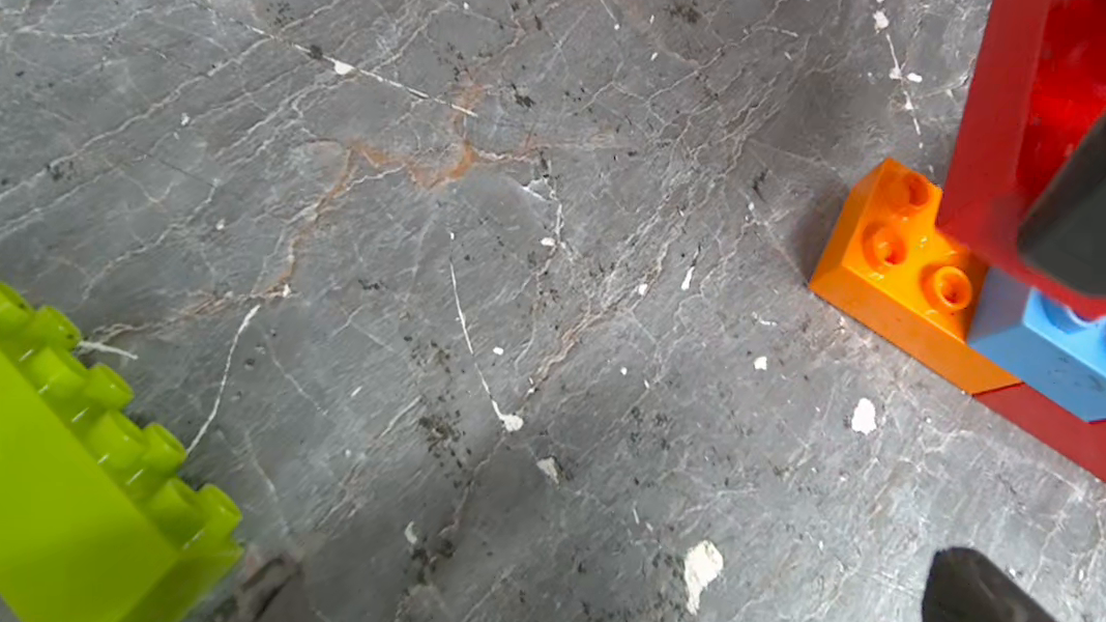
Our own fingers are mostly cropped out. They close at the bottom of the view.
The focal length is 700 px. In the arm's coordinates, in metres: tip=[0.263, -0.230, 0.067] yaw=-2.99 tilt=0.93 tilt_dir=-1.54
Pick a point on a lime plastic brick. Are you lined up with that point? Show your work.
Lime plastic brick: at (99, 545)
Where the gripper would land if lowered vertically: (585, 594)
Offset right in the image ≈ -0.080 m
Offset up in the image ≈ 0.008 m
Image right, in the arm's axes = (cos(yaw), sin(yaw)) = (cos(-2.99), sin(-2.99)) = (-0.989, -0.151)
Image up, in the arm's axes = (-sin(yaw), cos(yaw)) = (0.151, -0.989)
Move = offset right × image right + offset up × image up = -0.080 × (-0.989, -0.151) + 0.008 × (0.151, -0.989) = (0.080, 0.004) m
Target = tip + move = (0.263, -0.230) + (0.080, 0.004) = (0.343, -0.226) m
Length of the move = √(0.080² + 0.004²) = 0.080 m
Lined up (within 0.02 m)? 0.080 ≥ 0.02, so no
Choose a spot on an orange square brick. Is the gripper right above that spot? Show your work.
Orange square brick: at (893, 274)
Where the gripper would land if lowered vertically: (585, 594)
Offset right in the image ≈ 0.068 m
Offset up in the image ≈ 0.062 m
Image right, in the arm's axes = (cos(yaw), sin(yaw)) = (cos(-2.99), sin(-2.99)) = (-0.989, -0.151)
Image up, in the arm's axes = (-sin(yaw), cos(yaw)) = (0.151, -0.989)
Move = offset right × image right + offset up × image up = 0.068 × (-0.989, -0.151) + 0.062 × (0.151, -0.989) = (-0.058, -0.072) m
Target = tip + move = (0.263, -0.230) + (-0.058, -0.072) = (0.205, -0.302) m
Length of the move = √((-0.058)² + (-0.072)²) = 0.092 m
Lined up (within 0.02 m)? 0.092 ≥ 0.02, so no
